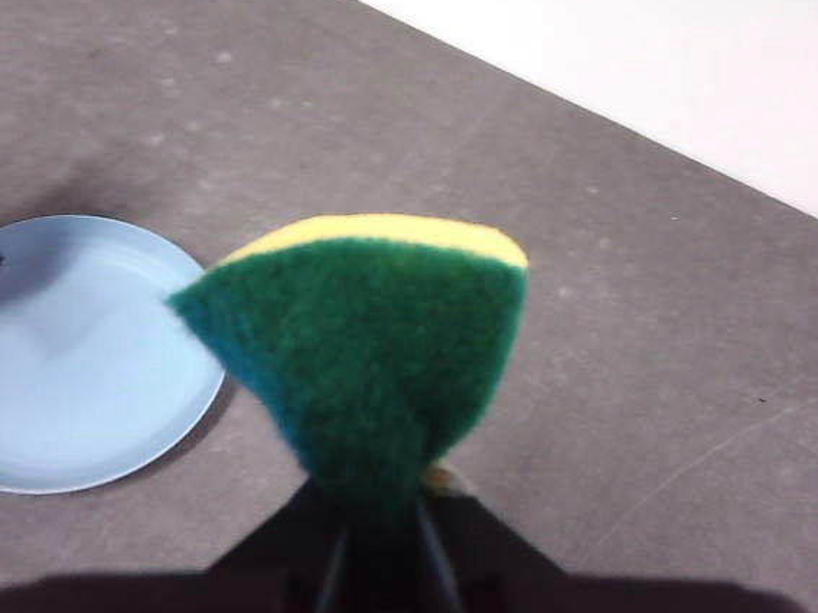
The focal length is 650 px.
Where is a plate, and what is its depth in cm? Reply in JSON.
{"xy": [56, 382], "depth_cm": 43.0}
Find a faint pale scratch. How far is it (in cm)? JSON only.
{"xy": [701, 459], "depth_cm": 50.7}
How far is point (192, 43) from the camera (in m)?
0.66
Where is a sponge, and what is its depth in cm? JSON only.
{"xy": [367, 326], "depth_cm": 9.6}
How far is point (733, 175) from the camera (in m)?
0.73
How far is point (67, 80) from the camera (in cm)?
59.7
